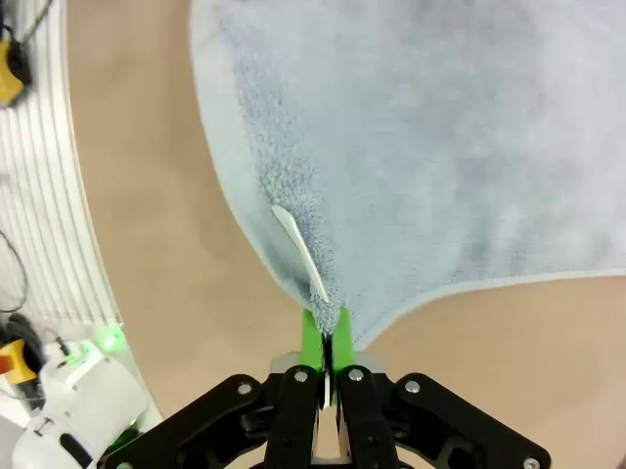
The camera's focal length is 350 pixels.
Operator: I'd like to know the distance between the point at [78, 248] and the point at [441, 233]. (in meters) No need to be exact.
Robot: 0.46 meters
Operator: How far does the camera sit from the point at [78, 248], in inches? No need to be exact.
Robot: 17 inches
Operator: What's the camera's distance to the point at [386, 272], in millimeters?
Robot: 217 millimeters
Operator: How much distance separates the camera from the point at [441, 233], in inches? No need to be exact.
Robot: 8 inches
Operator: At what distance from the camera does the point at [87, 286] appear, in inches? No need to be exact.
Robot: 17 inches
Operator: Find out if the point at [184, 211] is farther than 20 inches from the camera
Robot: No
